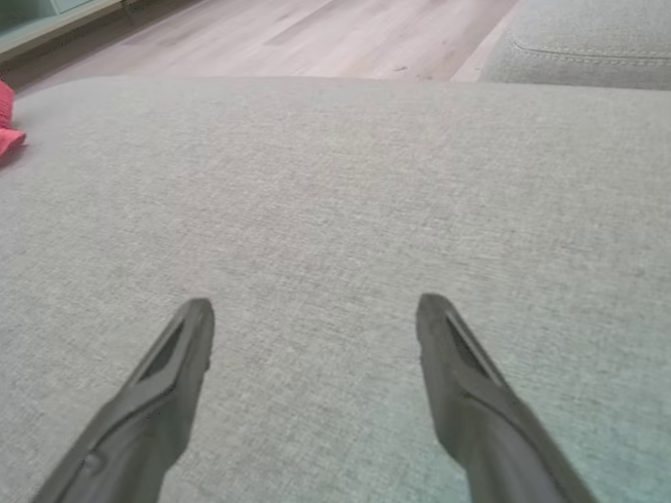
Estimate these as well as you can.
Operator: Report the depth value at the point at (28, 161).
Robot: About 31.3 centimeters.
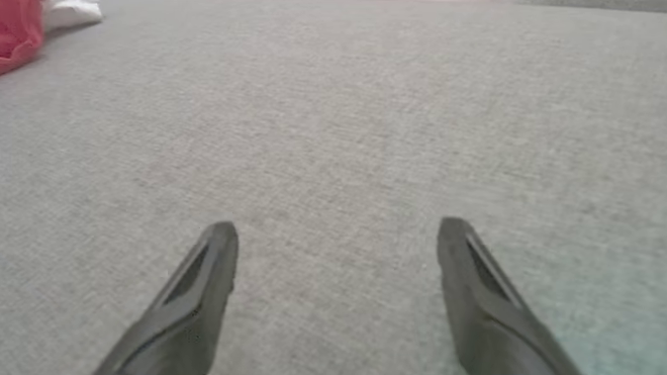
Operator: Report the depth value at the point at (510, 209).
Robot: About 12.3 centimeters.
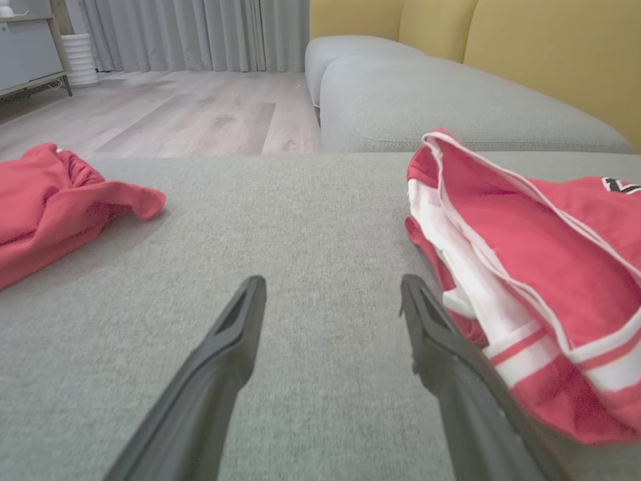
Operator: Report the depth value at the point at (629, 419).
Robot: About 10.0 centimeters.
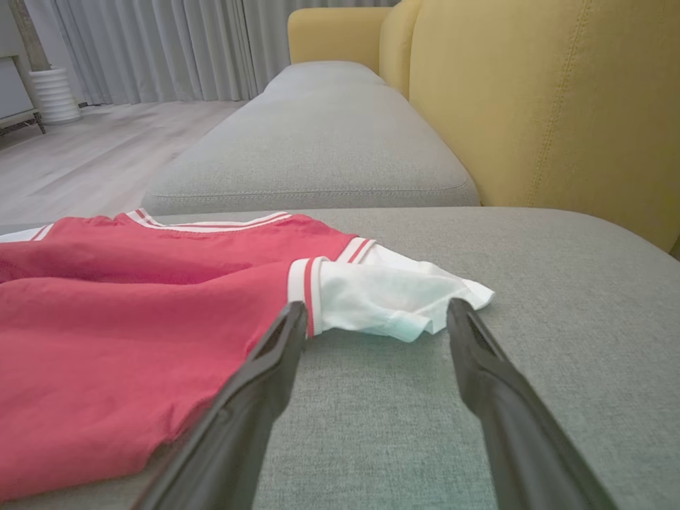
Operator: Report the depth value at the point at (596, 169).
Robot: About 46.2 centimeters.
